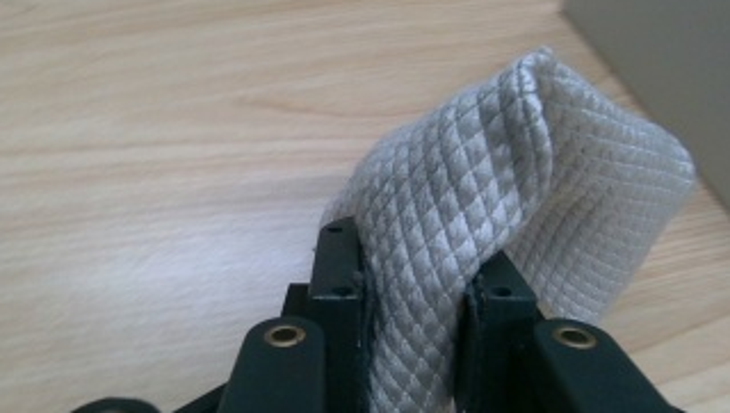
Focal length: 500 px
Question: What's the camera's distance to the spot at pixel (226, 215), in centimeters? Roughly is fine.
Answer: 15 cm

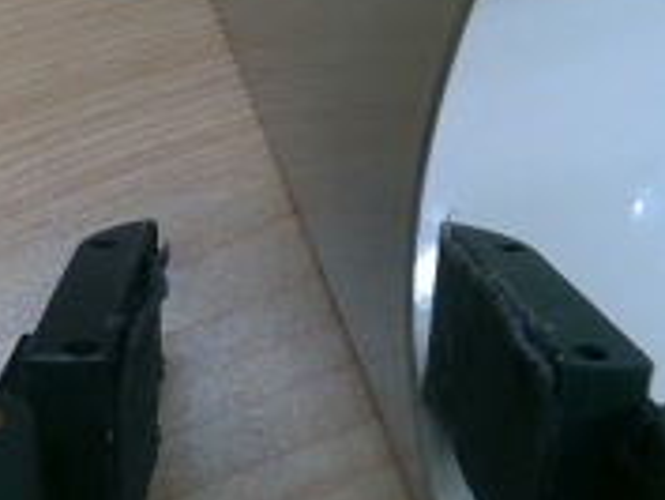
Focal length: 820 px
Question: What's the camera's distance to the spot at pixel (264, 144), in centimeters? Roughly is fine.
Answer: 13 cm

